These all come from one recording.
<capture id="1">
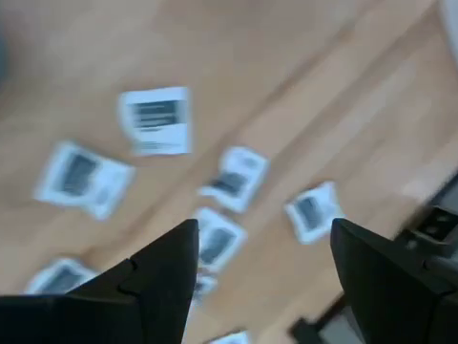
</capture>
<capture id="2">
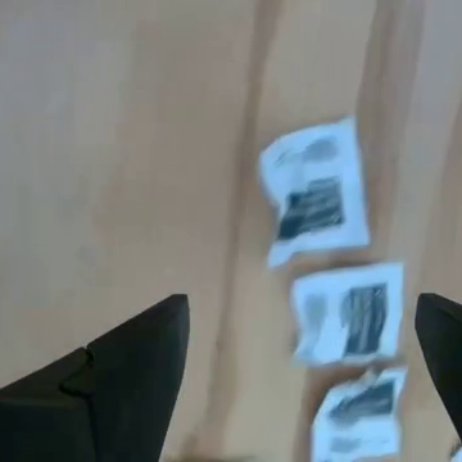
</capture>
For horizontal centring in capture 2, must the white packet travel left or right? left
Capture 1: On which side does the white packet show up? left
